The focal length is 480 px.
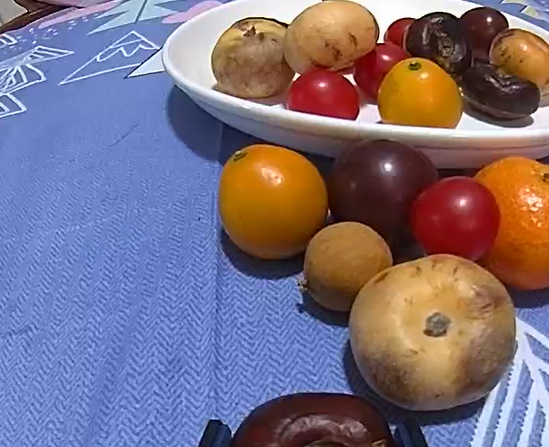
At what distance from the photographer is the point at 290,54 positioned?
8.52 inches

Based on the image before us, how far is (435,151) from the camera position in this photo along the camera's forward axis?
171mm

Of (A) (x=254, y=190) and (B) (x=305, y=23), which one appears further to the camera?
(B) (x=305, y=23)

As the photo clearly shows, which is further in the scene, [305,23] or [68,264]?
[305,23]

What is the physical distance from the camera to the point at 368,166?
155mm

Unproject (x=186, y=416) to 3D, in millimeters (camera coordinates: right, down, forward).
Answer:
(-26, 54, 128)

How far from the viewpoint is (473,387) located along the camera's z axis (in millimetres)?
108

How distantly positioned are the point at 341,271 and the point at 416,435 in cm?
5.3

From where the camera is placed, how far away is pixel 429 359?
0.109 m

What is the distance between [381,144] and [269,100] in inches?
4.00

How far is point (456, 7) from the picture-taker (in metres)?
0.335

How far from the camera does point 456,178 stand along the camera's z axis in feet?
0.455

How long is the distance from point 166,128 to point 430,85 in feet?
0.460

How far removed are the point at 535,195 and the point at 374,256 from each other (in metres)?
0.057

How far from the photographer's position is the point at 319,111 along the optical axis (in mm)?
203

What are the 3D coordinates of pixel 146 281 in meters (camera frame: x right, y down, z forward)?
(-0.046, 0.020, 0.169)

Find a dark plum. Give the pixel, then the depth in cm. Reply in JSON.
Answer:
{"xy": [378, 186], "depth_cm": 15.2}

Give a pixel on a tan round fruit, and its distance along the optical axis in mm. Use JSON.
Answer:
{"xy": [431, 331], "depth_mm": 111}

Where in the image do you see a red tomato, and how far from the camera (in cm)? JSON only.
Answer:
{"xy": [455, 217], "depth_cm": 13.1}

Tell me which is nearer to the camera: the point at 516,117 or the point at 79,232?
the point at 79,232
